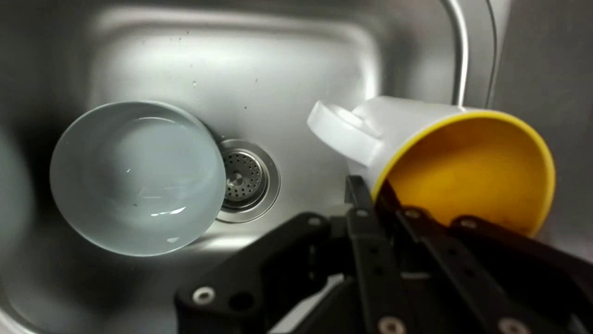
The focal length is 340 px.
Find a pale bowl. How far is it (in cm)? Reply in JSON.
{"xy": [139, 181], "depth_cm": 43.4}
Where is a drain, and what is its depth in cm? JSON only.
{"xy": [243, 176], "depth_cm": 45.5}
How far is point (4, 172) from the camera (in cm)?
33.3
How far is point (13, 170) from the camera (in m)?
0.343
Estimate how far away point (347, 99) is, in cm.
43.8
